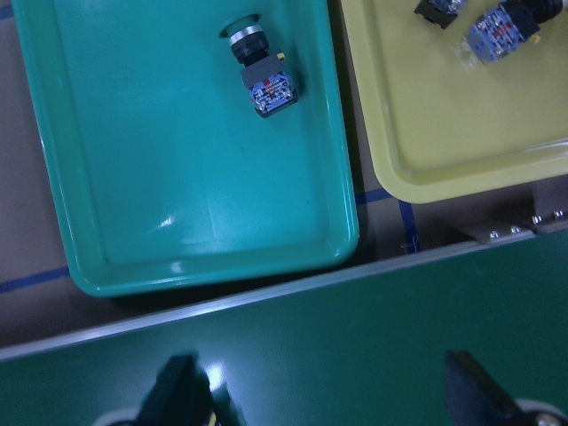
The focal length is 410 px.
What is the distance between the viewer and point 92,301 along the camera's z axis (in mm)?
384

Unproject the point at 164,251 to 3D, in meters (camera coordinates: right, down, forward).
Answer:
(-0.108, 0.034, 0.370)

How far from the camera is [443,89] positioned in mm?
332

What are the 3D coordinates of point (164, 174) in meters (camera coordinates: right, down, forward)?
(-0.105, -0.034, 0.359)

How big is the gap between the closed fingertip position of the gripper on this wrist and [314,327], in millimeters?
141

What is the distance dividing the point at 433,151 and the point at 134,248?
272mm

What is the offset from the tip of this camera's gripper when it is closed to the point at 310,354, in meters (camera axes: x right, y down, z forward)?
(0.006, 0.046, 0.141)

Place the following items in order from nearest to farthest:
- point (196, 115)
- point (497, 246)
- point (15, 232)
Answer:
1. point (497, 246)
2. point (196, 115)
3. point (15, 232)

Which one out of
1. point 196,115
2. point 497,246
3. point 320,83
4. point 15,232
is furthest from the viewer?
point 15,232

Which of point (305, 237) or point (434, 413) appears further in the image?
point (305, 237)

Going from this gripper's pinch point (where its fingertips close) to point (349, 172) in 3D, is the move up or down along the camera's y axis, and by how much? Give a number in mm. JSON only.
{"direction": "up", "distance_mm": 90}

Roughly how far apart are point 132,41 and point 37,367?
10.77 inches

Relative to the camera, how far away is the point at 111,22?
1.127ft

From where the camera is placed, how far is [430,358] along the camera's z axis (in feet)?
0.966

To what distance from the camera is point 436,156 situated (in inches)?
13.38

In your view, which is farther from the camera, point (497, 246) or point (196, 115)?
point (196, 115)

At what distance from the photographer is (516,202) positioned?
34.2cm

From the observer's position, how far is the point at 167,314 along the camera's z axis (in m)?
0.318

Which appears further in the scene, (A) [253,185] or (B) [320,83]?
(A) [253,185]

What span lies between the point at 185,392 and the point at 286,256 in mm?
216

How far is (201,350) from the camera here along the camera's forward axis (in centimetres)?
30.8

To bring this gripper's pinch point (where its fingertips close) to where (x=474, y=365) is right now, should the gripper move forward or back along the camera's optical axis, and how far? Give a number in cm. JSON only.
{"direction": "back", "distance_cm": 2.9}

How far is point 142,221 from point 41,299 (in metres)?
0.128

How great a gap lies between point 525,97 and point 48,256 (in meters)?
0.435

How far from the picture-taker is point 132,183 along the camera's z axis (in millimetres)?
362

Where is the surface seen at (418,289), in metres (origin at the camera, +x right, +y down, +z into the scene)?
(0.093, 0.053, 0.288)

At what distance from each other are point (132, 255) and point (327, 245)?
0.574ft
